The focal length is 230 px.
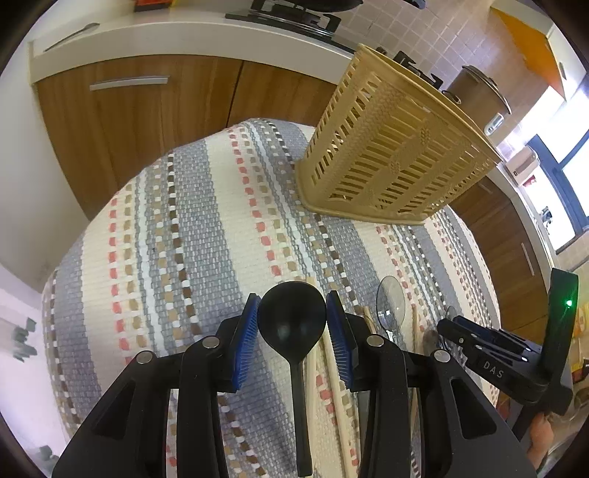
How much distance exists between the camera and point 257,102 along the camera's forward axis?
0.991 feet

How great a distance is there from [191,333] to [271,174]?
0.16m

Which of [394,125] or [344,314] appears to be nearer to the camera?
[344,314]

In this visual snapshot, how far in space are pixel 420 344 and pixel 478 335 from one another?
6.2 centimetres

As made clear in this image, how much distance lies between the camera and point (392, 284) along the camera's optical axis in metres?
0.20

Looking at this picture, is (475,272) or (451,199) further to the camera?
(475,272)

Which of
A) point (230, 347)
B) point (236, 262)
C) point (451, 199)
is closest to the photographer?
point (230, 347)

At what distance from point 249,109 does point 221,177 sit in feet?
0.64

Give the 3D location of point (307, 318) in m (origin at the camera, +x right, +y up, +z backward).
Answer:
(0.007, -0.036, -0.104)

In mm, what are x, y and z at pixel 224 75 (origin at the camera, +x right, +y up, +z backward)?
(-98, 239, -245)

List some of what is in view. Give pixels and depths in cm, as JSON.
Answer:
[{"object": "striped woven mat", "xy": [206, 221], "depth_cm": 17.0}, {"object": "black plastic spoon", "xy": [293, 324], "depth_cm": 10.2}, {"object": "beige slatted plastic basket", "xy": [394, 154], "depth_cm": 14.9}]

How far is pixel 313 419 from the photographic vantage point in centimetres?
12.7

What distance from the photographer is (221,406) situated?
0.373 feet

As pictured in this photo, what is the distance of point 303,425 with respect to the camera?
76 mm

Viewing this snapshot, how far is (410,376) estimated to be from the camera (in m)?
0.06

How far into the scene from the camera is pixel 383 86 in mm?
101

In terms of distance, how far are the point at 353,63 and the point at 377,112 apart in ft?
0.18

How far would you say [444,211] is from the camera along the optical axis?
1.029 ft
